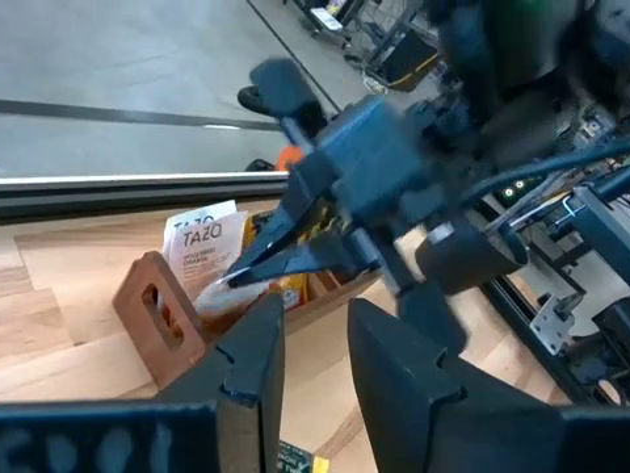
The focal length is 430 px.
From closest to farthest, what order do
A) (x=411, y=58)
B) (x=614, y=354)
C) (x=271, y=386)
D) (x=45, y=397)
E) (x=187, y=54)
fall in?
(x=271, y=386)
(x=45, y=397)
(x=614, y=354)
(x=187, y=54)
(x=411, y=58)

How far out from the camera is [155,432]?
34 mm

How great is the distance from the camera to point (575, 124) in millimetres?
230

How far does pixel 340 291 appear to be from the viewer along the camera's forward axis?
35.0cm

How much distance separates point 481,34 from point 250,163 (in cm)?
193.6

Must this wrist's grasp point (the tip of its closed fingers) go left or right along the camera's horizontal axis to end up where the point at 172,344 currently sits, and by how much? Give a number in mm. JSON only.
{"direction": "left", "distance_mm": 87}

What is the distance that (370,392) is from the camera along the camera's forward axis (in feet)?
0.288

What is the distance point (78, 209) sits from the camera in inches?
11.80

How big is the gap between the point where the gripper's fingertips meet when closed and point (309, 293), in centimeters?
25.7

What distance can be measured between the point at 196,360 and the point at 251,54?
120.42 inches

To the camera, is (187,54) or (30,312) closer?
(30,312)

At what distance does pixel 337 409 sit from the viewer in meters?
0.341

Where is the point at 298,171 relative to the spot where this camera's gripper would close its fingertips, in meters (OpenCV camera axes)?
(-0.011, -0.055, 0.118)

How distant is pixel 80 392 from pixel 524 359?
55.7 cm

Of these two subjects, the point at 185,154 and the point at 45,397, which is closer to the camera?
the point at 45,397

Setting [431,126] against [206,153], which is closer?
[431,126]

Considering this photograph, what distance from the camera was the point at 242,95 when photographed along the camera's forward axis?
5.950 feet

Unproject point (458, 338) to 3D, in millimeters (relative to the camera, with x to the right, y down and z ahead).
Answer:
(68, 49, 208)

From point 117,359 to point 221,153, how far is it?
1819mm

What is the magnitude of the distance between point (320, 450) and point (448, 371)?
10.75 inches

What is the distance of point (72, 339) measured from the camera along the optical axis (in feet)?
0.810

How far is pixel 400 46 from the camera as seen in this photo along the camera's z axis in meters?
4.108

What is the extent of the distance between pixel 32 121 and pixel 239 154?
0.901 metres

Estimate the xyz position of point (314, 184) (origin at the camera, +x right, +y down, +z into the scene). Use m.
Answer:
(-0.001, -0.027, 0.225)

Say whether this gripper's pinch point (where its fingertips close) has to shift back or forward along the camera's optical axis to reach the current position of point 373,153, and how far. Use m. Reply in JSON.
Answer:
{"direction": "forward", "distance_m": 0.063}

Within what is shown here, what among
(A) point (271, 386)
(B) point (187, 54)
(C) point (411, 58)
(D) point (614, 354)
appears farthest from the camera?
(C) point (411, 58)

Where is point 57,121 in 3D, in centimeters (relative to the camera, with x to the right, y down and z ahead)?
(-94.5, -42.1, 148.3)
